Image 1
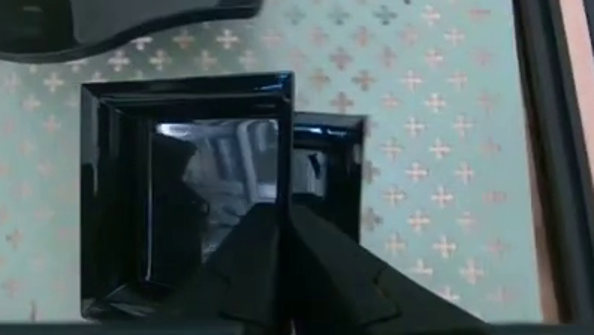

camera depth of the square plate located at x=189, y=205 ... 0.122 m
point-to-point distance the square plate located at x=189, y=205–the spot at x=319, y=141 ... 0.042 m
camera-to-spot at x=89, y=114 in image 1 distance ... 0.112 m
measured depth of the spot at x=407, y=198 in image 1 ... 0.169 m
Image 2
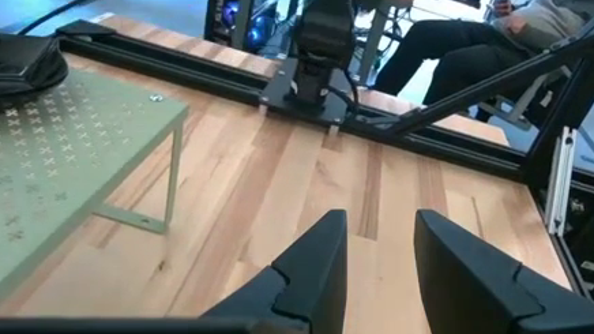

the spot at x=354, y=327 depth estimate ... 0.380 m
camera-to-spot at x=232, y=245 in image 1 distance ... 0.083 m
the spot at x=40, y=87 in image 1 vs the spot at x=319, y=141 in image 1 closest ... the spot at x=319, y=141 in image 1
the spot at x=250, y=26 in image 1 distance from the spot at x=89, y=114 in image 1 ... 0.081 m
